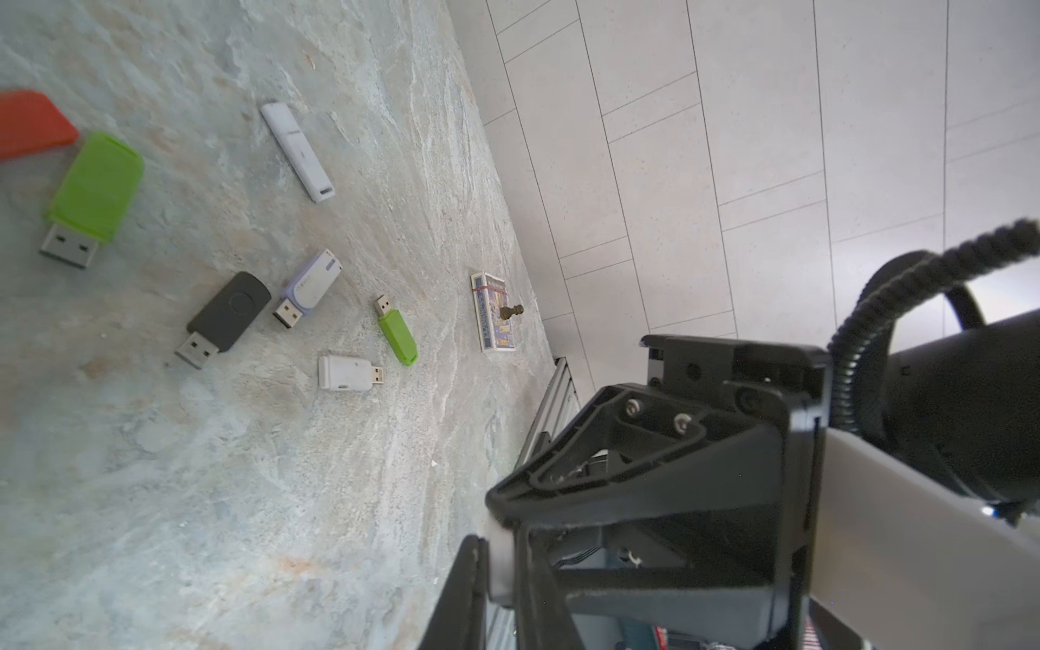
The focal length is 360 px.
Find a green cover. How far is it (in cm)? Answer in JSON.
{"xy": [391, 323], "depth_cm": 27.9}
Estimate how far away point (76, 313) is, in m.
0.133
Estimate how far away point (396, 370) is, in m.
0.283
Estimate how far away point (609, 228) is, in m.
0.603
